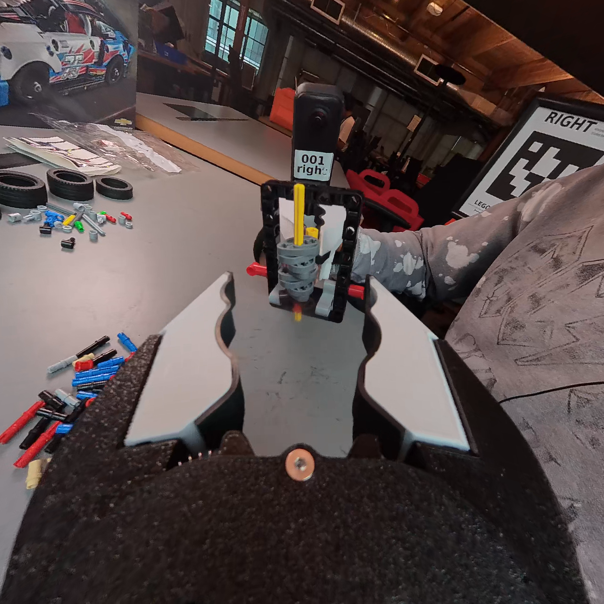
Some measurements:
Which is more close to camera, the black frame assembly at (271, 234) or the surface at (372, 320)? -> The surface at (372, 320) is closer to the camera.
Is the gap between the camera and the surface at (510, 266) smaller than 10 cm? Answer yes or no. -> No.
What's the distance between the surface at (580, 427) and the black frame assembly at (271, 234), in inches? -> Looks like 10.0 in.
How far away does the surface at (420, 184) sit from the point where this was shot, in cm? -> It's 442.5 cm away.
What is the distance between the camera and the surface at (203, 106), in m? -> 1.106 m from the camera.
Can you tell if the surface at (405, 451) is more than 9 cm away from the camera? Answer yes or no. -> No.
